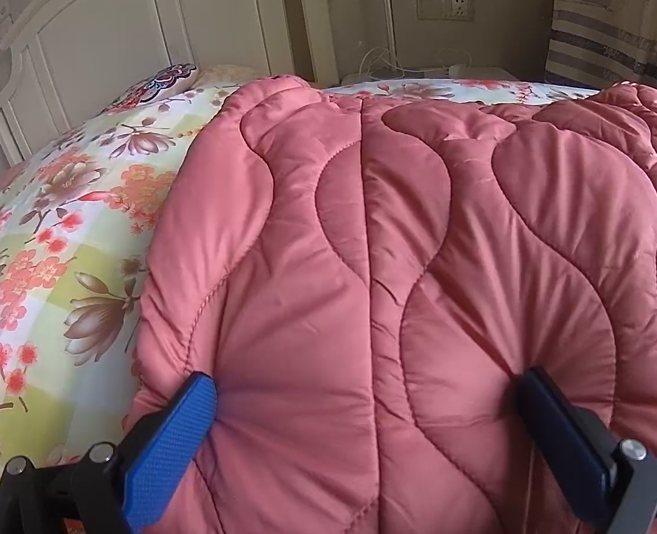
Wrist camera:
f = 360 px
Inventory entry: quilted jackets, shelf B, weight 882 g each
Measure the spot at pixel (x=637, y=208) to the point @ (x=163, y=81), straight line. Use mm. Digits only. 933
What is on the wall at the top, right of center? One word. Outlet
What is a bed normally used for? Sleeping and resting
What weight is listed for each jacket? 882 g
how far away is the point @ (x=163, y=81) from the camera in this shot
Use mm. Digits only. 738
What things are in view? Pink quilted item, bed, floral sheet, headboard, wall outlet, cable, striped fabric, gripper fingers
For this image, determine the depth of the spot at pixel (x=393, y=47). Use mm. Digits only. 886
